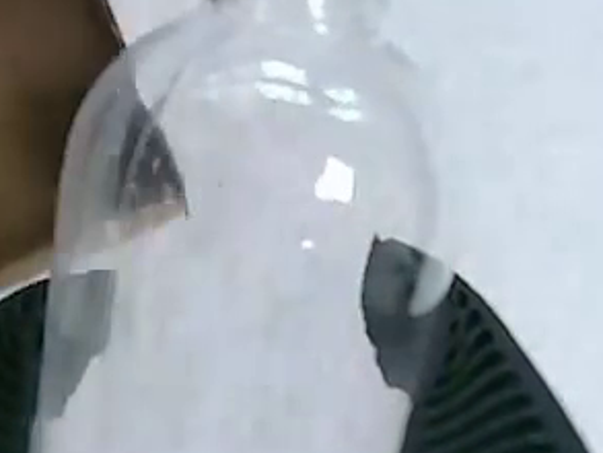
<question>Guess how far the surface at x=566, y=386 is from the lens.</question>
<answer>26.2 cm</answer>
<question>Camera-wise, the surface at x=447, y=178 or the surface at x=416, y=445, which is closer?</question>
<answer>The surface at x=416, y=445</answer>
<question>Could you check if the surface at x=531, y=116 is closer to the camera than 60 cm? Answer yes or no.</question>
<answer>Yes</answer>
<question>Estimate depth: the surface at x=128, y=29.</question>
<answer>23.1 cm</answer>
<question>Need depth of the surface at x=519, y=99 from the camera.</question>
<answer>24.8 cm</answer>
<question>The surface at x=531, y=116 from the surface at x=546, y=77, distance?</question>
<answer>1.1 cm</answer>
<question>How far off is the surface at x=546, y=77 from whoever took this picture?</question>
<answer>24.8 cm</answer>
